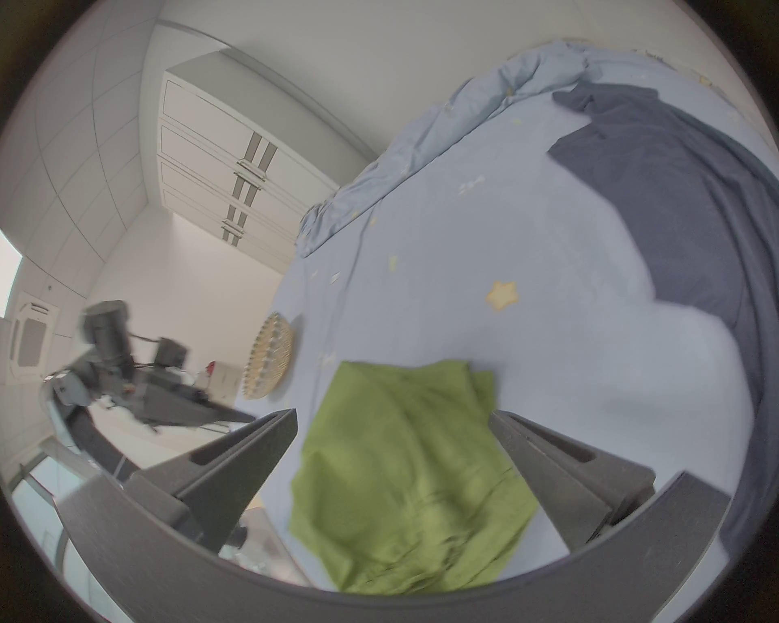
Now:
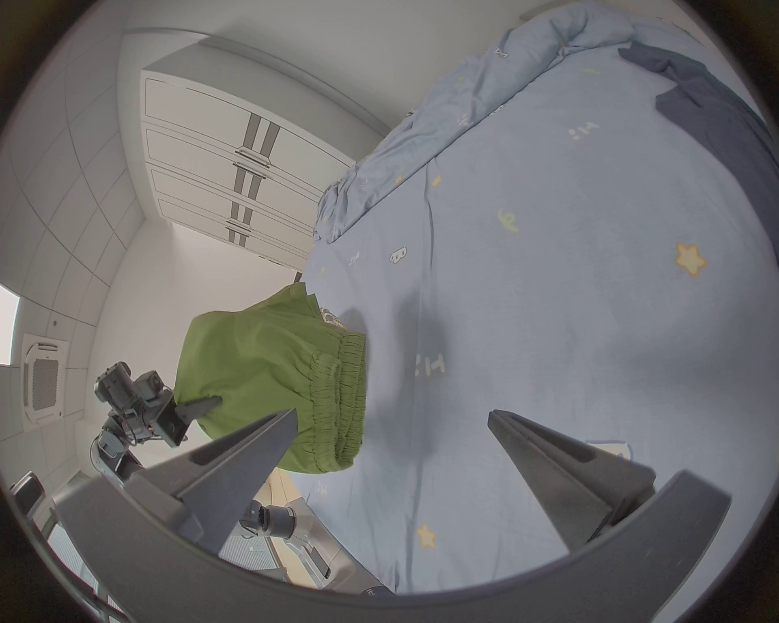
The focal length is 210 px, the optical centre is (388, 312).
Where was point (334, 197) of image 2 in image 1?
[313, 217]
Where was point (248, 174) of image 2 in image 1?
[246, 184]
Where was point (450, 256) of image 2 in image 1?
[357, 284]
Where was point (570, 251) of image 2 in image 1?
[414, 287]
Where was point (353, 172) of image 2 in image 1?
[331, 198]
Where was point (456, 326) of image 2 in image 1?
[344, 334]
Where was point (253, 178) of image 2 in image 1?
[250, 187]
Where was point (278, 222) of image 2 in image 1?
[269, 230]
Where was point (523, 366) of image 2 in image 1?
[366, 364]
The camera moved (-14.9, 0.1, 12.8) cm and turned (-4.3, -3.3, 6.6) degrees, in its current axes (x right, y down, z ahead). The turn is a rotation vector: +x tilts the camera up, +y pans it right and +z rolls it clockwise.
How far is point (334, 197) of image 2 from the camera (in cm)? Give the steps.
In image 1: (313, 217)
Lens distortion: too large to triangulate
Depth by eye ≈ 91.3 cm
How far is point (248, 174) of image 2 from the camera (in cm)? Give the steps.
In image 1: (246, 184)
Lens distortion: too large to triangulate
Depth by eye ≈ 106.3 cm
